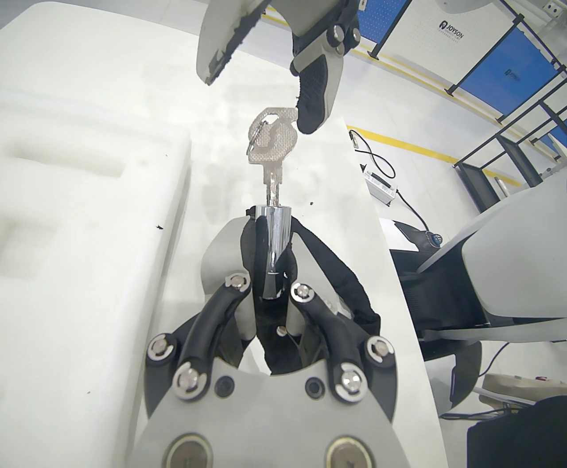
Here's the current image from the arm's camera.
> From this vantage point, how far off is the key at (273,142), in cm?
I'd estimate 10.8 centimeters.
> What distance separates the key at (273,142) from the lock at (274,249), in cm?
~5.5 centimeters
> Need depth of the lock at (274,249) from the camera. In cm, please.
I'd estimate 10.7 centimeters.
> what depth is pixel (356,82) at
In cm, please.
Somewhere near 204.0 centimeters.
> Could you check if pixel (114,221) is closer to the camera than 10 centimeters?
no
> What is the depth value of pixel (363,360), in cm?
6.9 centimeters or so.
